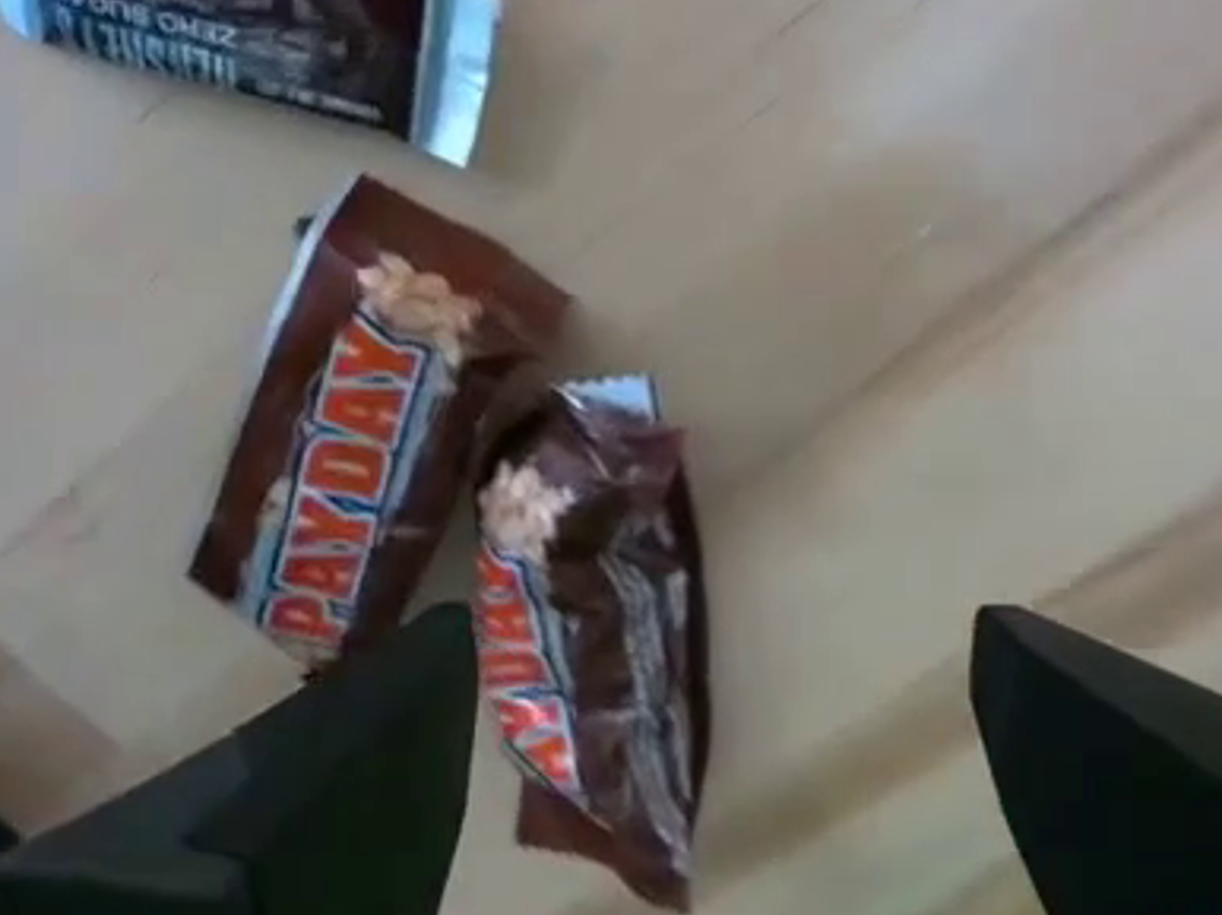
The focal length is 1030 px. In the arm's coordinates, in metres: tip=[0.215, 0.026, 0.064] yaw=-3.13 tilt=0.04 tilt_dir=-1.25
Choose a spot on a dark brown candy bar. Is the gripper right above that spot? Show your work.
Dark brown candy bar: pixel (587, 606)
Spot straight below the gripper: (699, 445)
Gap right in the image ≈ -0.018 m
Gap up in the image ≈ -0.022 m
Image right, in the arm's axes = (cos(yaw), sin(yaw)) = (cos(-3.13), sin(-3.13)) = (-1.000, -0.012)
Image up, in the arm's axes = (-sin(yaw), cos(yaw)) = (0.012, -1.000)
Move = gap right × image right + gap up × image up = -0.018 × (-1.000, -0.012) + (-0.022) × (0.012, -1.000) = (0.018, 0.022) m
Target = tip + move = (0.215, 0.026) + (0.018, 0.022) = (0.233, 0.048) m
Distance to move = √(0.018² + 0.022²) = 0.028 m
Lined up (within 0.02 m)? 0.028 ≥ 0.02, so no
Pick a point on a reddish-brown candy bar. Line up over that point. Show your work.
Reddish-brown candy bar: pixel (419, 311)
Spot straight below the gripper: (699, 445)
Gap right in the image ≈ -0.044 m
Gap up in the image ≈ 0.027 m
Image right, in the arm's axes = (cos(yaw), sin(yaw)) = (cos(-3.13), sin(-3.13)) = (-1.000, -0.012)
Image up, in the arm's axes = (-sin(yaw), cos(yaw)) = (0.012, -1.000)
Move = gap right × image right + gap up × image up = -0.044 × (-1.000, -0.012) + 0.027 × (0.012, -1.000) = (0.044, -0.026) m
Target = tip + move = (0.215, 0.026) + (0.044, -0.026) = (0.259, 0.000) m
Distance to move = √(0.044² + (-0.026)²) = 0.051 m
Lined up before the move (within 0.02 m)? 0.051 ≥ 0.02, so no
